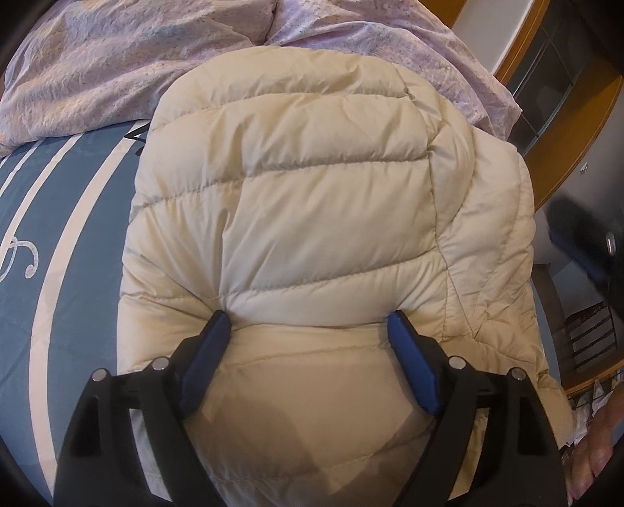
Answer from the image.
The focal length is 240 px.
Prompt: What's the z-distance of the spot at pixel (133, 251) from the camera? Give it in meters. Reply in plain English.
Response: The distance between the lens and the spot at pixel (133, 251) is 0.095m.

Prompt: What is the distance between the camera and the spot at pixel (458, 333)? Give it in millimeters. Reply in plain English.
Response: The spot at pixel (458, 333) has a depth from the camera of 107mm.

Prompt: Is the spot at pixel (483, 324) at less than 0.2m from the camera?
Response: Yes

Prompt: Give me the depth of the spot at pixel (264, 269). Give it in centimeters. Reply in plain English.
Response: Along the camera's viewing axis, the spot at pixel (264, 269) is 9.9cm out.

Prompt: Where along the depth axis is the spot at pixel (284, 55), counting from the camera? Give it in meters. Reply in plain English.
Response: Looking through the camera, the spot at pixel (284, 55) is about 0.097m away.

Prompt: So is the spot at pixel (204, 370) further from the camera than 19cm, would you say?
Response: No

